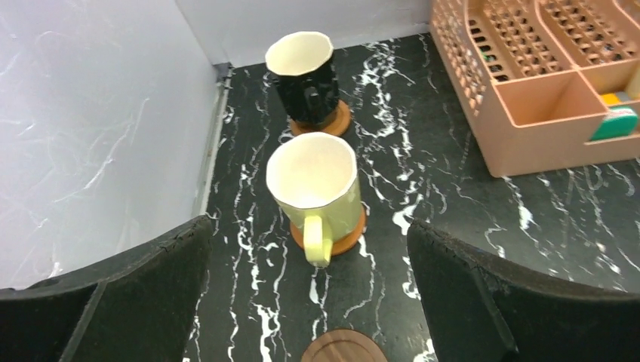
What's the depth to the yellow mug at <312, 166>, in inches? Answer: 12.0 in.
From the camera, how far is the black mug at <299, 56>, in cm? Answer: Approximately 40.1 cm.
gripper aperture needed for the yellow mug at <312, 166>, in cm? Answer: 7.1 cm, roughly.
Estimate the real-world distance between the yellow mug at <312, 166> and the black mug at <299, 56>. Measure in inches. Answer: About 6.8 in.
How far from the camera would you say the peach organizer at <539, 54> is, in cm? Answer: 38.8 cm.
